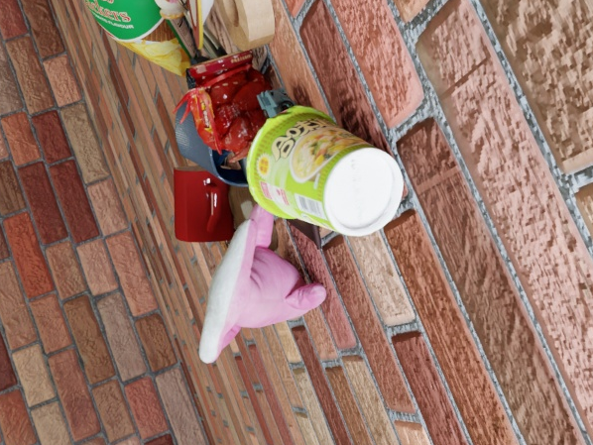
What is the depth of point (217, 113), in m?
0.900
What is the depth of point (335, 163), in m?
0.687
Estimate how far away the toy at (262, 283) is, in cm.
101.8
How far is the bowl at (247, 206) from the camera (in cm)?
118.7
